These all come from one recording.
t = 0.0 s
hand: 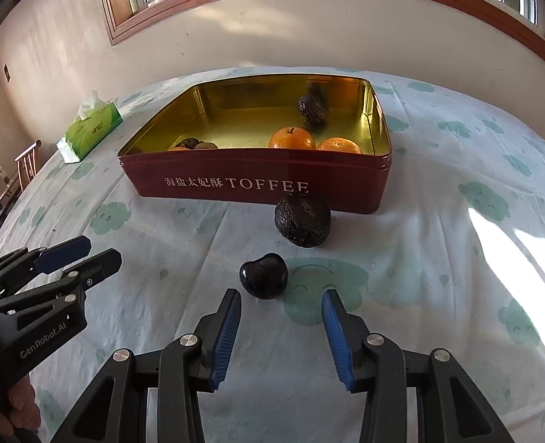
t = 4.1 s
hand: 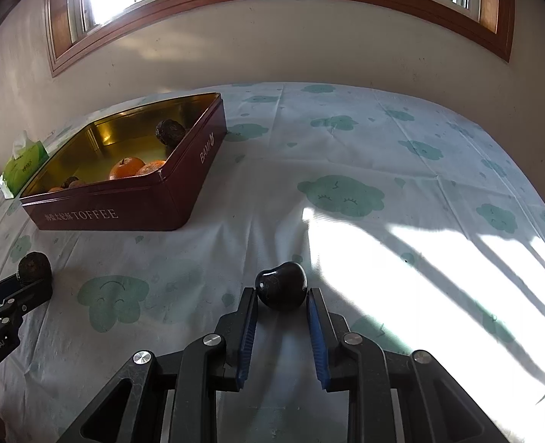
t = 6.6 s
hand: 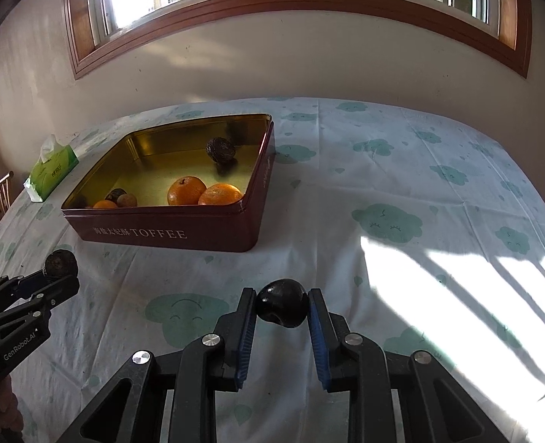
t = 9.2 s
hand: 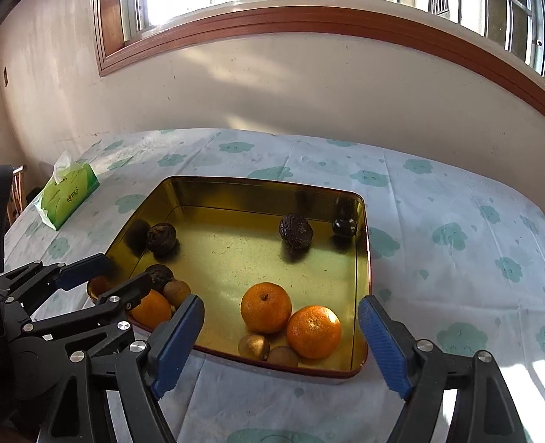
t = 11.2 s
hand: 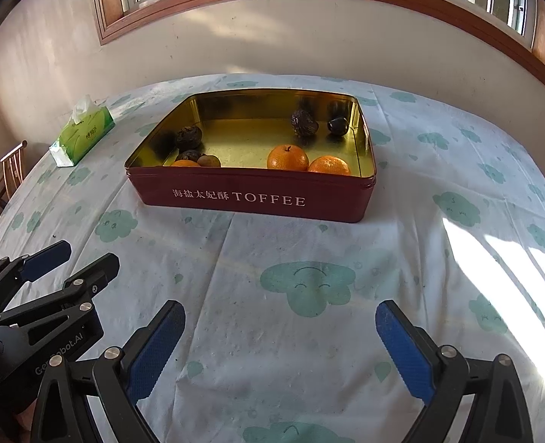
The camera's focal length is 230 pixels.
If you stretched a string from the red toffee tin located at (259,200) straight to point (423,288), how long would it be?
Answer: Point (423,288) lies at a distance from the red toffee tin located at (259,200) of about 15.6 centimetres.
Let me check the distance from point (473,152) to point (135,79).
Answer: Measured in 3D, the distance from point (473,152) to point (135,79) is 102.4 centimetres.
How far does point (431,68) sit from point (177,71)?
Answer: Measured point to point, point (177,71) and point (431,68) are 75.8 centimetres apart.
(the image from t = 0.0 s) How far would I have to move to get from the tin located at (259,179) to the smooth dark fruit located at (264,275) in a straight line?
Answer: The direct distance between the tin located at (259,179) and the smooth dark fruit located at (264,275) works out to 7.1 centimetres.
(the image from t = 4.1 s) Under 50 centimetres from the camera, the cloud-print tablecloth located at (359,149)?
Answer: yes
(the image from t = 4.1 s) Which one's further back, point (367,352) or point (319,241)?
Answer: Of the pair point (367,352) and point (319,241), the one farther out is point (319,241).
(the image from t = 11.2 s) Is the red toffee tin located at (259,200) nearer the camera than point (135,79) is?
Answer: yes
